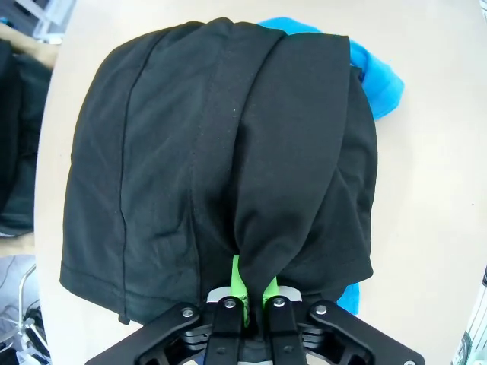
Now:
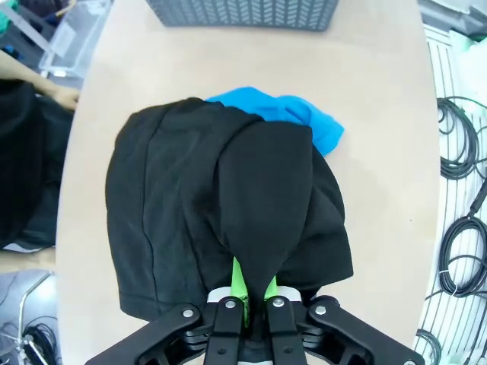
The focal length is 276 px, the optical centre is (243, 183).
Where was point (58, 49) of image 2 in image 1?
[54, 16]
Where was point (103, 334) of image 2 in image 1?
[92, 342]
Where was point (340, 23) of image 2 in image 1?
out of view
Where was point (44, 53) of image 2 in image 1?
[39, 21]
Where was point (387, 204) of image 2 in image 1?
[450, 184]
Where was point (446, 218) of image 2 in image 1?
out of view
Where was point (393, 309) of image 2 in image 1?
[444, 312]
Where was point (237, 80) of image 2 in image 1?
[261, 16]
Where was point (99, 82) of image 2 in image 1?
[82, 27]
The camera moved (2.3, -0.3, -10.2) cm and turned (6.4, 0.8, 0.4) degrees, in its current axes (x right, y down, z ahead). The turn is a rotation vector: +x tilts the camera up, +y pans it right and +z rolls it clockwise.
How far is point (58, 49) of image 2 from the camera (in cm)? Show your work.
In image 1: (54, 16)
Lens distortion: too large to triangulate
Depth by eye ≈ 137.2 cm
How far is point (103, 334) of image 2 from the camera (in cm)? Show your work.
In image 1: (92, 342)
Lens distortion: too large to triangulate
Depth by eye ≈ 35.8 cm
